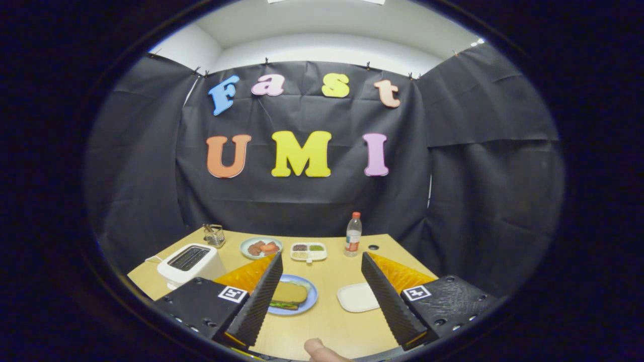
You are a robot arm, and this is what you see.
Say which is more distant from the camera: the surface at 338,243 or the surface at 393,84.
The surface at 393,84.
Estimate the distance from the camera to the surface at 390,184.
~38.9 in.
how far between the surface at 393,245 and the surface at 439,86
~49.6 in.
Report the depth value at the surface at 393,245.
~27.7 in.
Camera-to-surface at 214,159 range?
~33.3 in.
From where this photo was taken, how far away is the surface at 318,222?
~37.6 in.
Depth estimate for the surface at 439,86, please.
~28.3 in.
